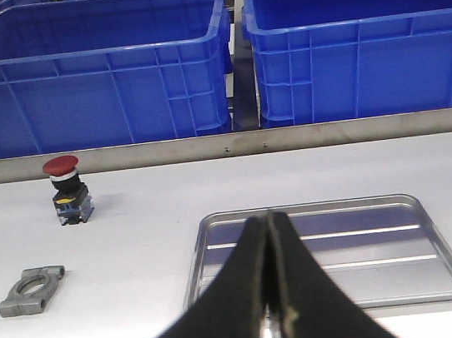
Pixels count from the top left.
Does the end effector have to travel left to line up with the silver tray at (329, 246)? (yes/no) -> no
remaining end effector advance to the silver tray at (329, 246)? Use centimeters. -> 24.1
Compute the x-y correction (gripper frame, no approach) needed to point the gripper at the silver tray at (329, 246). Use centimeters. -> 6.3 to the right, 17.4 down
